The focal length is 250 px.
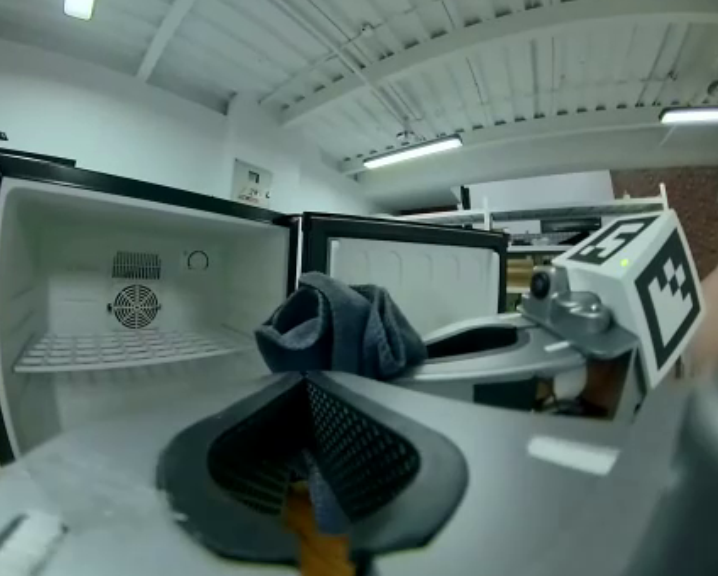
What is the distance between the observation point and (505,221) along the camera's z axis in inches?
117.84

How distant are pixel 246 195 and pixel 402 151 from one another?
1.814 meters

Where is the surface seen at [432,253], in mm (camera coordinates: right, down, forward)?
(136, -61, 473)

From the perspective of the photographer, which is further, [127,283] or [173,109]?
[173,109]

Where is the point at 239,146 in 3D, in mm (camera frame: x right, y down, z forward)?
(-1153, -1408, 2094)

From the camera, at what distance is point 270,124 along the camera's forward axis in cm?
235.7

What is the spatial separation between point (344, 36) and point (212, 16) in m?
1.025

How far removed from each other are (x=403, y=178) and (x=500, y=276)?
3638mm

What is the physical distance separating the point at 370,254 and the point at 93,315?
0.490 meters

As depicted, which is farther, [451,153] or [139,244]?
[451,153]

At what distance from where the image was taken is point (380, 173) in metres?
3.905

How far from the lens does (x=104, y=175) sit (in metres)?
0.161

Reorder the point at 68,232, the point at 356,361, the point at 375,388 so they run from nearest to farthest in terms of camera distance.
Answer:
the point at 375,388
the point at 356,361
the point at 68,232

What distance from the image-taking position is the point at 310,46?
1484 mm

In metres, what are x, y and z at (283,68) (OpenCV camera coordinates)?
(-0.585, -1.956, 1.698)

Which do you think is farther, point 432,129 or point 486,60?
point 432,129

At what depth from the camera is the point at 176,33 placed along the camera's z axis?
3.334ft

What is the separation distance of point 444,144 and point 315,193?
5.504ft

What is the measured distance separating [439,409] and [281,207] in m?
2.888

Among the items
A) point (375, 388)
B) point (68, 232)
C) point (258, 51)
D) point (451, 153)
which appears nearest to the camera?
point (375, 388)

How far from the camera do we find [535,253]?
247.0cm

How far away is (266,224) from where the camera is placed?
1.164 feet

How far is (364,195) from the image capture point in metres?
4.209
